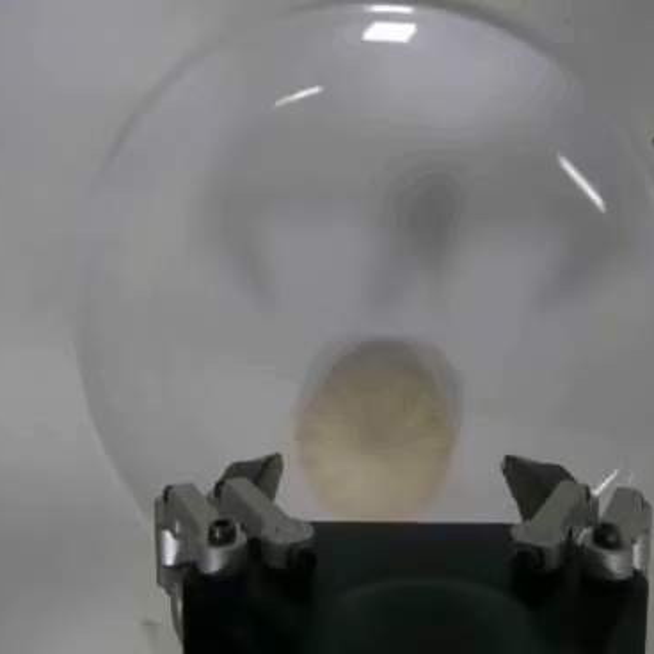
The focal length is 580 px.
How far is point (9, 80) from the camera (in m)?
0.310
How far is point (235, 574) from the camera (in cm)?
14.2
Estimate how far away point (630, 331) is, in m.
0.322
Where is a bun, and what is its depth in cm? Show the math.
Location: (374, 427)
Edges: (297, 428), (454, 428)
Apparent span = 454 − 297 = 157 px
Real span ≈ 8.6 cm
Depth = focal length × real span ÷ apparent span = 580 × 8.6 ÷ 157 = 31.8 cm
